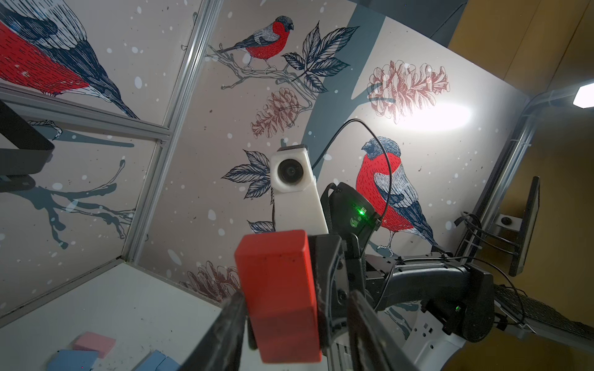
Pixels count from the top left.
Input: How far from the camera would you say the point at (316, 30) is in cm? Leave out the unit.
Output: 59.9
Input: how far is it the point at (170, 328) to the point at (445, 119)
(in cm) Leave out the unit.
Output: 92.7
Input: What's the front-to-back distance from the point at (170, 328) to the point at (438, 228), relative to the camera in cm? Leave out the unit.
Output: 13.3
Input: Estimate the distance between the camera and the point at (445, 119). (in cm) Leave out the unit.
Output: 61.7
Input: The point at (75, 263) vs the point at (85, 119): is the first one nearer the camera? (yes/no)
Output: no
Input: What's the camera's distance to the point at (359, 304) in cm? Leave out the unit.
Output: 8.3
